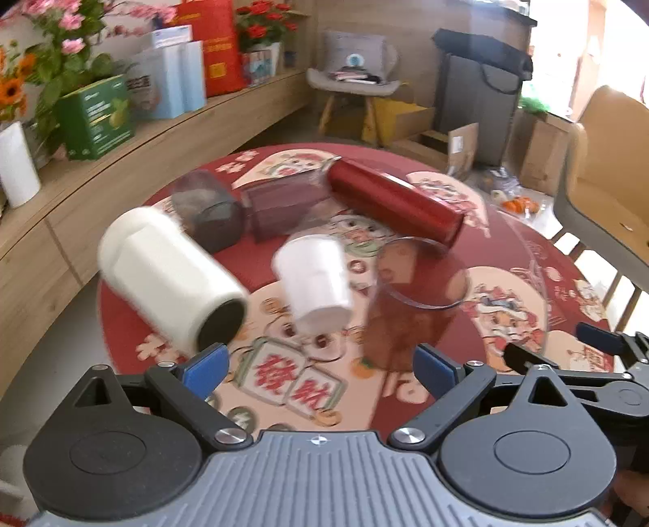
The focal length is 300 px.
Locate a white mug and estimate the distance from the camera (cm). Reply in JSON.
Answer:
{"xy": [170, 276], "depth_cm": 20.0}

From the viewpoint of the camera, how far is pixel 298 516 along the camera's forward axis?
0.038 m

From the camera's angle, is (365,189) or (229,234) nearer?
(229,234)

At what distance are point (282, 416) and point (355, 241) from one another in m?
0.221

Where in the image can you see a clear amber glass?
[410, 304]

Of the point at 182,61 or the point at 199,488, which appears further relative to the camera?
the point at 182,61

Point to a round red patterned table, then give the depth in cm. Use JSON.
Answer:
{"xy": [527, 292], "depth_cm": 30.8}

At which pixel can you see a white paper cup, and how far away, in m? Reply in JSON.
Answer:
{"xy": [314, 280], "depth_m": 0.235}

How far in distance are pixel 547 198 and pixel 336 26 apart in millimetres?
1686

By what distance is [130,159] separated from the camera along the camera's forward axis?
63.8cm

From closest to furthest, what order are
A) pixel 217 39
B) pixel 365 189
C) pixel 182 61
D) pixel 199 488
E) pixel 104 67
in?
pixel 199 488
pixel 365 189
pixel 104 67
pixel 182 61
pixel 217 39

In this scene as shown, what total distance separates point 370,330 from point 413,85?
1862mm

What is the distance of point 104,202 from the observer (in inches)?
23.58

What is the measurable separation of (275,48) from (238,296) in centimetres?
138.6

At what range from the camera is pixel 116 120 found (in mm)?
572

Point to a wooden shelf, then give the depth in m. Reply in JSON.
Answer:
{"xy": [122, 162], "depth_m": 0.613}

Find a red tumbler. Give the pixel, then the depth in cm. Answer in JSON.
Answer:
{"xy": [394, 201], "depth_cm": 34.1}

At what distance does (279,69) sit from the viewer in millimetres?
1239

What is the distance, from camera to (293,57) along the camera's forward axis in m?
1.533

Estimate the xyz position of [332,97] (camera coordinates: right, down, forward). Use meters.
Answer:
(0.063, -0.896, 1.347)

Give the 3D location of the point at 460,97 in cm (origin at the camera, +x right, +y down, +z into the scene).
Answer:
(75.6, -95.8, 130.8)

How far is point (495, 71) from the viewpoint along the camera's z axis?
1105 mm

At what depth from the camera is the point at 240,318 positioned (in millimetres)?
236
